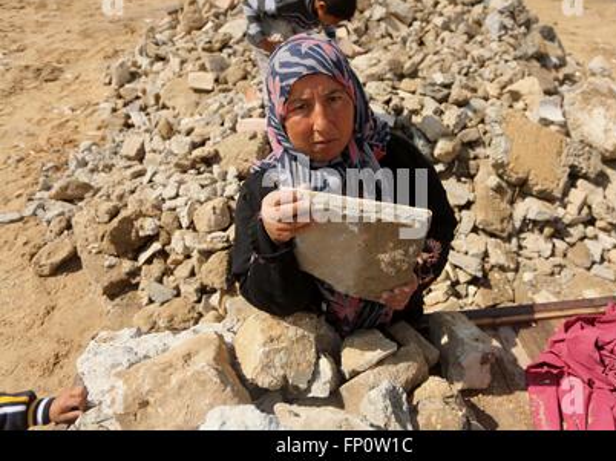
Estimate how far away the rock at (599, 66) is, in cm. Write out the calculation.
Opposite edges: (587, 67), (611, 67)
True size ~ 33.0 cm
Size in the image = 611 - 587 = 24 px
Focal length ~ 490 px
Distance = focal length * true size / size in the image = 490 * 33.0 / 24 = 673.8 cm
